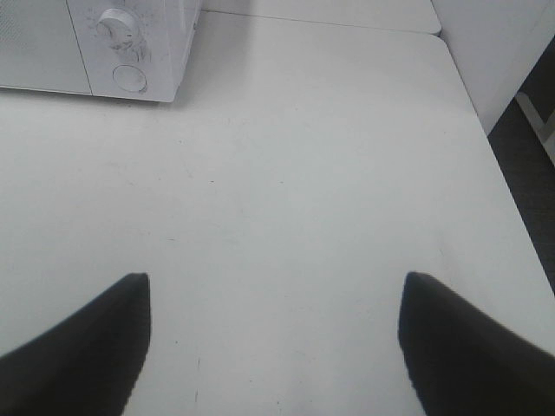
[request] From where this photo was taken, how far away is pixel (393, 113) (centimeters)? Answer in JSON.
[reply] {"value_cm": 56.6}
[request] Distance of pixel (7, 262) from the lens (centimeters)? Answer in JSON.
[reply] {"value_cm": 38.0}
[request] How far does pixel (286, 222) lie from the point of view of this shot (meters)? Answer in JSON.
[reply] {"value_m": 0.435}
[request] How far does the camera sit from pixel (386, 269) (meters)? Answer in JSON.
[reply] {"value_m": 0.412}
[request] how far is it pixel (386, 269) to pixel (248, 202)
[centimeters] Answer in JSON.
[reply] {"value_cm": 15.1}
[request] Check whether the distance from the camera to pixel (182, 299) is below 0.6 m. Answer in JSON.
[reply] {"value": true}
